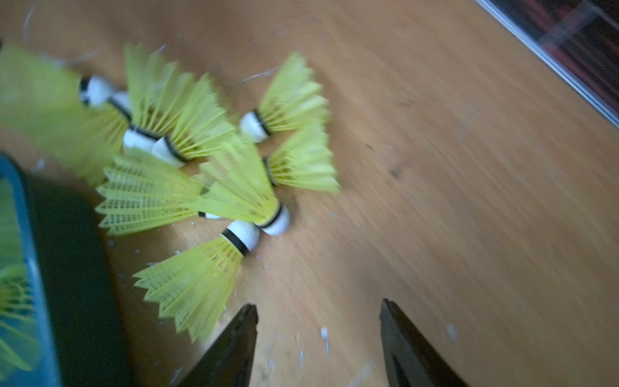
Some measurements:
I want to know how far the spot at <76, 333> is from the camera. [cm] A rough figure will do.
approx. 12 cm
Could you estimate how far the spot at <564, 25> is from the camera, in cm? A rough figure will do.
approx. 29 cm
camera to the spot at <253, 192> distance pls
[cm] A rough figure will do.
approx. 17 cm
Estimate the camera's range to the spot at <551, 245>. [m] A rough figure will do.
approx. 0.21 m
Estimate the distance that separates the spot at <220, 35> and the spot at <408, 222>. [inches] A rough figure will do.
approx. 11 in
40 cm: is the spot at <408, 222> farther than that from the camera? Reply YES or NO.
NO
